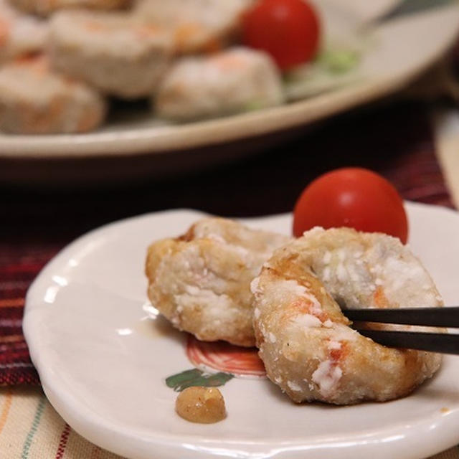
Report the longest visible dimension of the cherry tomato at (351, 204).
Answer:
around 3 cm
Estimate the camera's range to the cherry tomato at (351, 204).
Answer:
About 31 cm from the camera.
